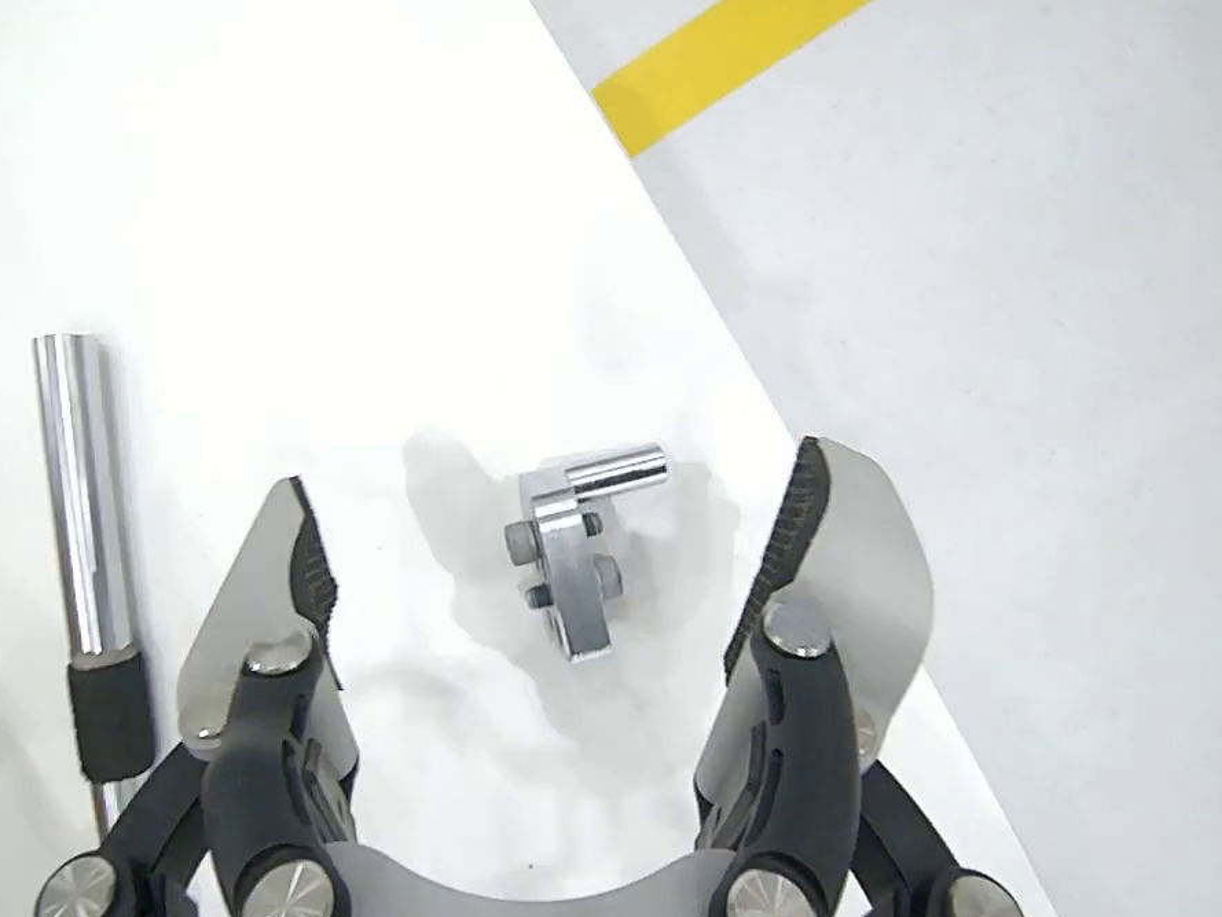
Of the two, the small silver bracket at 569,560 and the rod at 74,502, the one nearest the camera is the small silver bracket.
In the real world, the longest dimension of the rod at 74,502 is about 0.121 meters.
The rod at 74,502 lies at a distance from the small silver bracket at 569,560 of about 0.133 meters.
